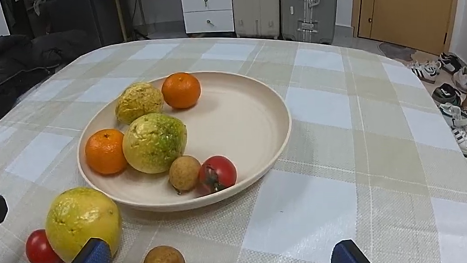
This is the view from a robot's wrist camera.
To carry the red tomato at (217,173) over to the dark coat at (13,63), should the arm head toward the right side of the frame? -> No.
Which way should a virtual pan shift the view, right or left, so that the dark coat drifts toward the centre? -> Left.
